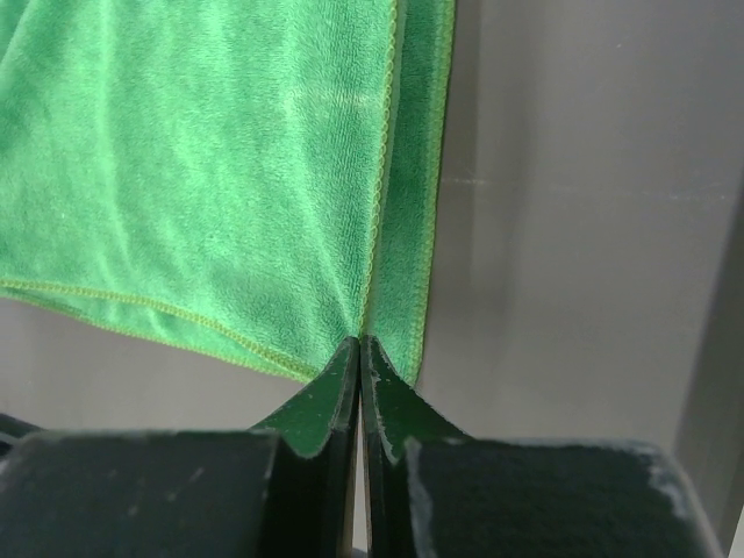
the green towel seen at (221,163) left/right of gripper:
Left
forward reach from the gripper tips to the green towel seen at (221,163):
3.6 inches
